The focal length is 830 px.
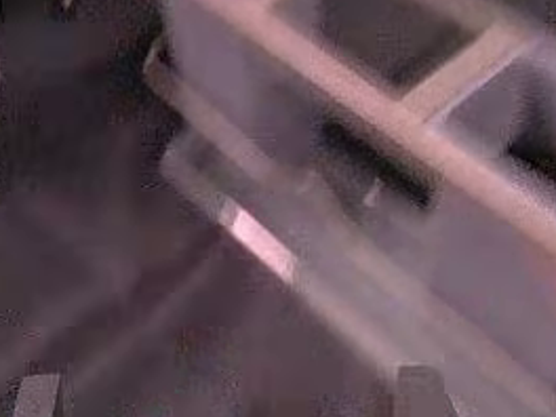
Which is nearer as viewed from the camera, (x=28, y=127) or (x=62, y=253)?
(x=62, y=253)

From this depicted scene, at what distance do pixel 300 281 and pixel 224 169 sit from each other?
7.4 cm

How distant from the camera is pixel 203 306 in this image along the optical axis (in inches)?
16.06

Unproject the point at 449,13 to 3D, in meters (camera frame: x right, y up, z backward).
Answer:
(0.058, 0.066, -0.285)

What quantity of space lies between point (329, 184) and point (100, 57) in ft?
0.58

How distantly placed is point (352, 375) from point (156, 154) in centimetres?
16.2

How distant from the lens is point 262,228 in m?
0.42

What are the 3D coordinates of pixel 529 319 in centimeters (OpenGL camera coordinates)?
(7.9, -3.4, -28.4)

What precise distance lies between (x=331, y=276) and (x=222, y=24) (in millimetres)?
147

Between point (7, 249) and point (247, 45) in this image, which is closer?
point (247, 45)

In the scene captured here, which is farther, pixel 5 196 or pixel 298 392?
pixel 5 196

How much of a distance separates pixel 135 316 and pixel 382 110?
0.20 metres

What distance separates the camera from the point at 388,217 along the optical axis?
1.365ft

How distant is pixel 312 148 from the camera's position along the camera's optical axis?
43.2 cm

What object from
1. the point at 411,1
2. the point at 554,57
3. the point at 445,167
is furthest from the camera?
the point at 411,1

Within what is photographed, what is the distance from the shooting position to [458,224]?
0.28m

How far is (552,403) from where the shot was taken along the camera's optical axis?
30.8cm

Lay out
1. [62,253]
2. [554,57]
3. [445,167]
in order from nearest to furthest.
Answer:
[445,167], [554,57], [62,253]

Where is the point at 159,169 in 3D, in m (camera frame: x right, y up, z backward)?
(-0.066, 0.022, -0.456)

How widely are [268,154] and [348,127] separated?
9.2cm

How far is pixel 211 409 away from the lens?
37.9cm

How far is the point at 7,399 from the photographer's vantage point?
1.268 ft

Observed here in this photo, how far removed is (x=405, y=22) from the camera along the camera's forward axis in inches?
11.21
